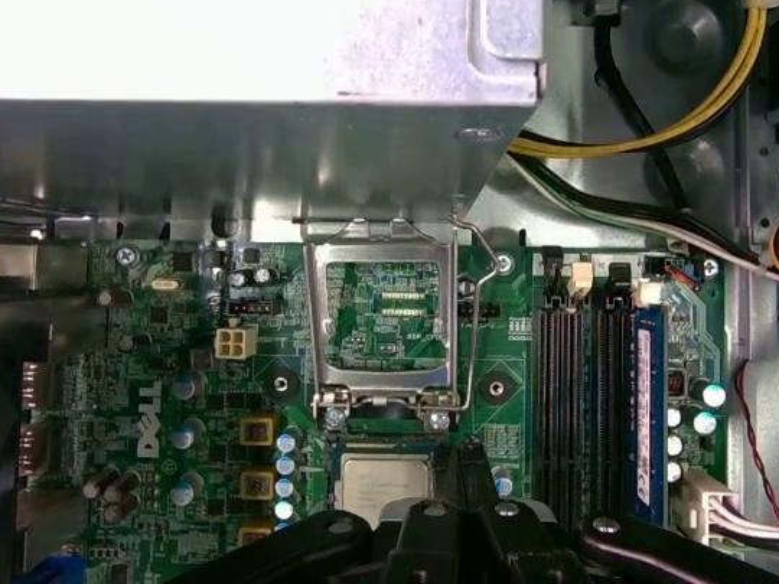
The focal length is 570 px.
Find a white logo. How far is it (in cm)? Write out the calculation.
Pixel: (149, 407)
Edge pixels: (149, 388), (149, 457)
Size in the image = 457 - 388 = 69 px
Real size ≈ 2.4 cm
Depth = focal length · real size / size in the image = 570 · 2.4 / 69 = 19.8 cm
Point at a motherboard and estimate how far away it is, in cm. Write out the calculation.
Pixel: (201, 436)
Edge pixels: (33, 412), (723, 412)
Size in the image = 723 - 33 = 690 px
Real size ≈ 24.5 cm
Depth = focal length · real size / size in the image = 570 · 24.5 / 690 = 20.2 cm
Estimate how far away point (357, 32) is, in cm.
6.1
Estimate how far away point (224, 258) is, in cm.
20.2
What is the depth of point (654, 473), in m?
0.172
